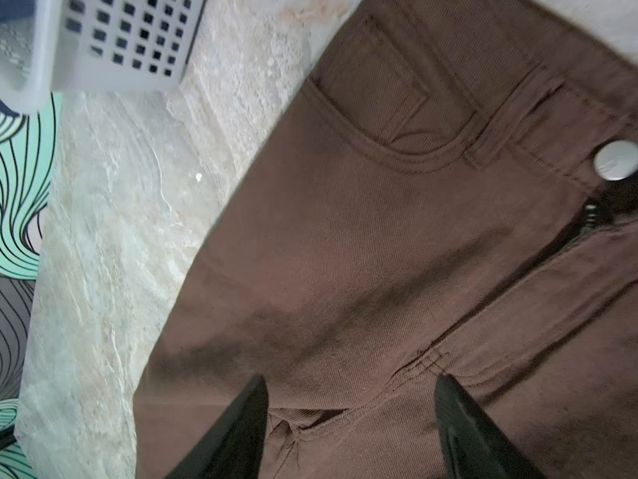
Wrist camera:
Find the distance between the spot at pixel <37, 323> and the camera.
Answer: 52.6 centimetres
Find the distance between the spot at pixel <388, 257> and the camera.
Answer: 17.9 centimetres
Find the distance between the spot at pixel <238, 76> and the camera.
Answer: 23.3 centimetres
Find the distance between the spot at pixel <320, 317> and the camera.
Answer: 20.9 centimetres
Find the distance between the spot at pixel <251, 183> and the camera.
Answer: 22.6 centimetres
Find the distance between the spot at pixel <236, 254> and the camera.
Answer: 24.5 centimetres
